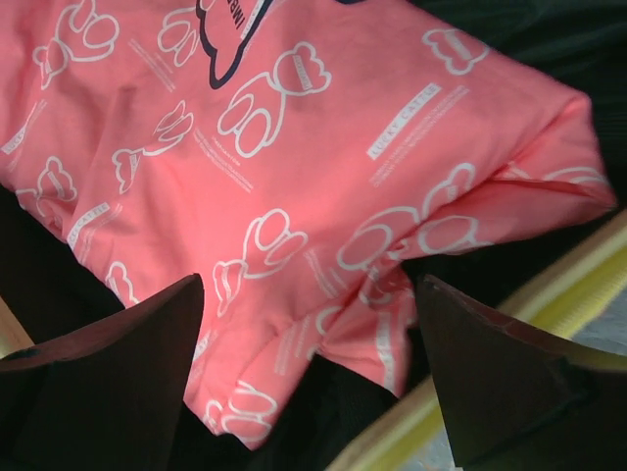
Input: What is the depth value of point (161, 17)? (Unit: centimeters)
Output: Roughly 23.9 cm.
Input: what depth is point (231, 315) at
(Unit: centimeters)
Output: It's 19.7 cm away.
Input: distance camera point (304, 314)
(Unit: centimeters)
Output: Close to 18.1 cm.
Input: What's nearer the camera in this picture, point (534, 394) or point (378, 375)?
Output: Point (534, 394), it seems.
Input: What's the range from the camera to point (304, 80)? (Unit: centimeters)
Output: I'd estimate 19.0 cm.
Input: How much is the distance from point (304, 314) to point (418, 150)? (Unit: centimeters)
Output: Looks like 9.0 cm.
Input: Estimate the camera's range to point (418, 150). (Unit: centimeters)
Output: About 16.5 cm from the camera.
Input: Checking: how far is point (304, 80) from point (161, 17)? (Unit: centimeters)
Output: Looks like 12.0 cm.
